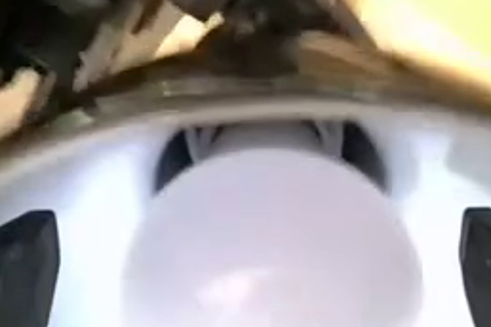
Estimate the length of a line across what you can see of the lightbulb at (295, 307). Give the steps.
Real size ≈ 5.9 cm
Edges: (125, 290), (414, 319)
Size in pixels = √((414 − 125)² + (319 − 290)²) = 290 px
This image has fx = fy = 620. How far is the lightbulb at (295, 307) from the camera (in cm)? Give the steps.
Distance from the camera = focal length × real size / size in pixels = 620 × 5.9 / 290 = 12.6 cm
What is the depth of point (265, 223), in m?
0.128
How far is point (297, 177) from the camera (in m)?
0.128
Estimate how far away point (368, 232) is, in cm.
12.6
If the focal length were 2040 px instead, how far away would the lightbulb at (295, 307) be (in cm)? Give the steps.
Distance from the camera = focal length × real size / size in pixels = 2040 × 5.9 / 290 = 41.5 cm
